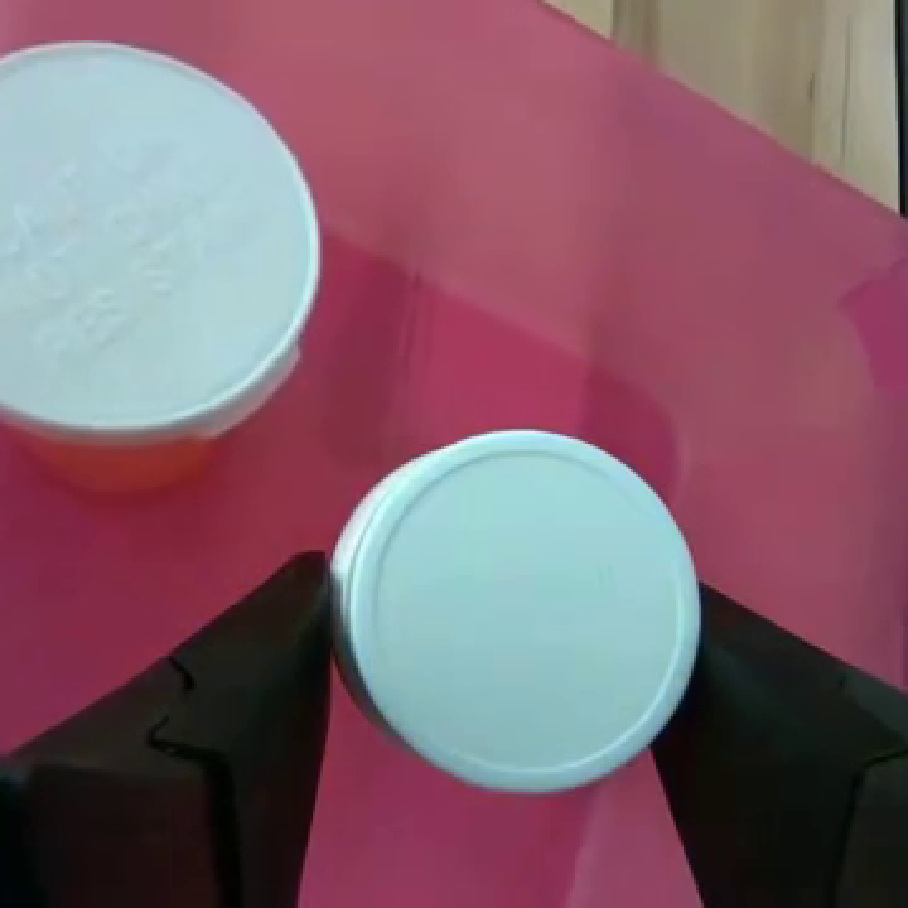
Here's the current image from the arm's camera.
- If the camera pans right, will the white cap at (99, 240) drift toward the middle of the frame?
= no
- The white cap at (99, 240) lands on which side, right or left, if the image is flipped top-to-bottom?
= left
